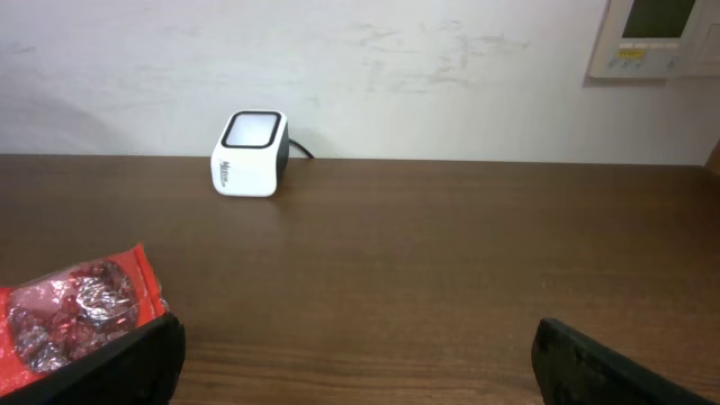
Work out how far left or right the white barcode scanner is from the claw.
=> 146 mm to the left
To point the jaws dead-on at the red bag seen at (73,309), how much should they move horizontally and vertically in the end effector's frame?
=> 208 mm to the left, 111 mm down
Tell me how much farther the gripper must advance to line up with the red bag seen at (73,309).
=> 134 mm
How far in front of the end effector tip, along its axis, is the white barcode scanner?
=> 391 mm
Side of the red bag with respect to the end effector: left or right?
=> left
